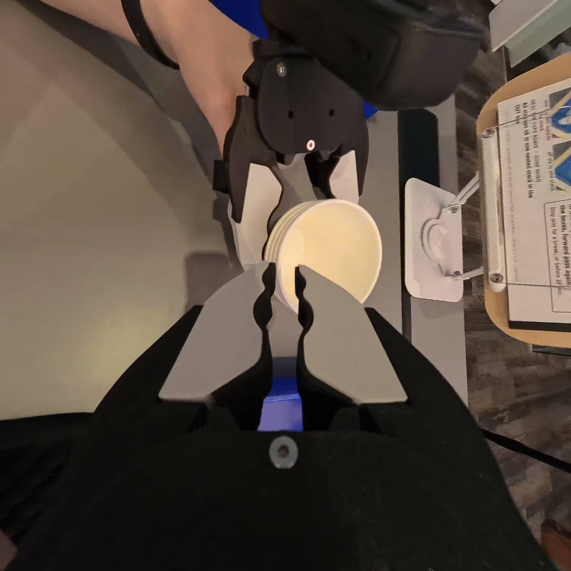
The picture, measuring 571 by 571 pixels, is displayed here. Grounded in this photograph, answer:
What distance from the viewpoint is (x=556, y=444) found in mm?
2090

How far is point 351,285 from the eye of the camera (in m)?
0.203

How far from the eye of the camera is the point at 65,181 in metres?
0.236

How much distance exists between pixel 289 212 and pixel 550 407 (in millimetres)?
3241

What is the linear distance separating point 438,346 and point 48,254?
573mm

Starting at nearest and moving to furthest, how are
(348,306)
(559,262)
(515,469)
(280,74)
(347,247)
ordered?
1. (348,306)
2. (280,74)
3. (347,247)
4. (559,262)
5. (515,469)

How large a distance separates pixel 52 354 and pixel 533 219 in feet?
1.747

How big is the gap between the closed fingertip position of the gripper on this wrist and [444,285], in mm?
445

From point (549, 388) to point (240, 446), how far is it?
3265 mm

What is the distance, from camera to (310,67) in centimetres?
13.6

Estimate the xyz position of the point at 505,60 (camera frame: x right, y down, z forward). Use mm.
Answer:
(2176, -2226, 2370)

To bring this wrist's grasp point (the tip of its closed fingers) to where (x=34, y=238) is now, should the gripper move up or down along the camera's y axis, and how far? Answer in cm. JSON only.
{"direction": "up", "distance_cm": 3.4}

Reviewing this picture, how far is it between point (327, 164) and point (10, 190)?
286 millimetres

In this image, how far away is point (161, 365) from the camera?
0.229 ft

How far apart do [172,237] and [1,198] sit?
14.1cm

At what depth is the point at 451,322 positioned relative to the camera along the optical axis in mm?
469

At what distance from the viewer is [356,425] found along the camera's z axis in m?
0.056

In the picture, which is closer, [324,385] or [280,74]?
[324,385]

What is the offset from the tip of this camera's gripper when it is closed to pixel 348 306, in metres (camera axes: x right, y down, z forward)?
(0.025, 0.018, -0.048)

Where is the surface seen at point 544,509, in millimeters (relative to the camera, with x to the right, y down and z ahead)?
(2053, 1779, 1902)

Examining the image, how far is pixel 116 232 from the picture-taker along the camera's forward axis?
0.823ft

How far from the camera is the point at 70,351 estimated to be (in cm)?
22.7

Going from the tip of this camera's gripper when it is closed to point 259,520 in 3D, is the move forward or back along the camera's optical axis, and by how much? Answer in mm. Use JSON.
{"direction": "back", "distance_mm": 103}

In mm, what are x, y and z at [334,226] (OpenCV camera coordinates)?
(40, -48, 198)

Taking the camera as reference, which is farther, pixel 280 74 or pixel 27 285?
pixel 27 285

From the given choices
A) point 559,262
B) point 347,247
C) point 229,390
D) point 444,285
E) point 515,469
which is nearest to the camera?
point 229,390

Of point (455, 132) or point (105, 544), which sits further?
point (455, 132)
